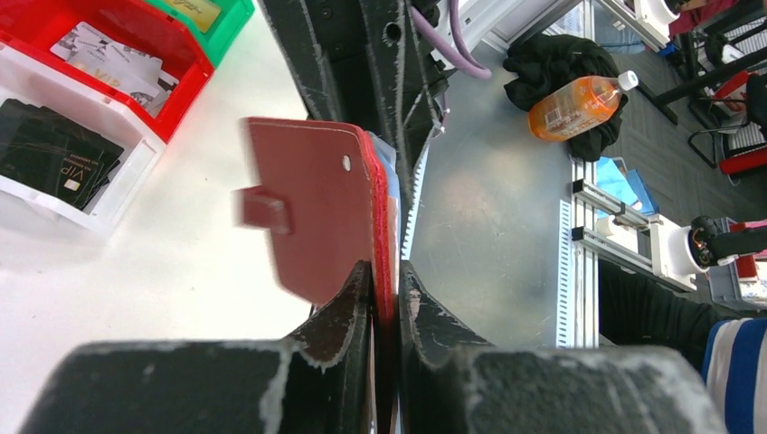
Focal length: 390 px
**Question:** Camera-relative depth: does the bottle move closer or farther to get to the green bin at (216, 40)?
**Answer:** closer

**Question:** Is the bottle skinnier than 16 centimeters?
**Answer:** yes

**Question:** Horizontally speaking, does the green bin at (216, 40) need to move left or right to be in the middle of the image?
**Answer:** right

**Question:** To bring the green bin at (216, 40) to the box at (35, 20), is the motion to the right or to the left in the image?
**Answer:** left

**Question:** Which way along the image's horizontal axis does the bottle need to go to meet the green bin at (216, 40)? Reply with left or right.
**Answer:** left

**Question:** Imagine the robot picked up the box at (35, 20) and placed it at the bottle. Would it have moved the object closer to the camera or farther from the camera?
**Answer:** farther

